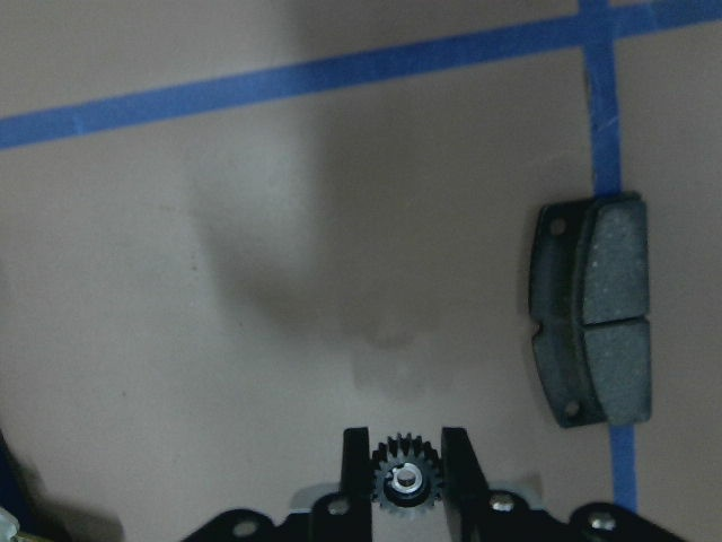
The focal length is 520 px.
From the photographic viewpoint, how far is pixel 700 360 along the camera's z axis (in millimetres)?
205

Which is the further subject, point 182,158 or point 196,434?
point 196,434

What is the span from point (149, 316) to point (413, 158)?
11.0cm

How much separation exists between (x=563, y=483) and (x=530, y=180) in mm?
127

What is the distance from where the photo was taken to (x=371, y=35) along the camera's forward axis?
0.168 meters

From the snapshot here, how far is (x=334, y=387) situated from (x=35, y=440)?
0.385 ft

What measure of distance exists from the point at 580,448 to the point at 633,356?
4.8 centimetres

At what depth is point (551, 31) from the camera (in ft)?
0.559

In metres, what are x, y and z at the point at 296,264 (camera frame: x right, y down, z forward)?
(-0.024, -0.003, 0.187)

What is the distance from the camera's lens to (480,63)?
0.172 metres

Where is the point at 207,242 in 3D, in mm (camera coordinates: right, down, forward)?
(-55, -11, 184)

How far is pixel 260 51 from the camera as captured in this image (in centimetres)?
16.8

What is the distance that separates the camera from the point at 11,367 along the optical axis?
19.3 cm

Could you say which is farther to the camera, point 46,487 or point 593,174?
point 46,487

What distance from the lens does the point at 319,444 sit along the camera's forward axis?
20.7 centimetres

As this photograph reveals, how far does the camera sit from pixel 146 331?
0.191 metres

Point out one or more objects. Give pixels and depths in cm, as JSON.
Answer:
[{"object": "gear", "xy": [405, 482], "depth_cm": 14.0}]
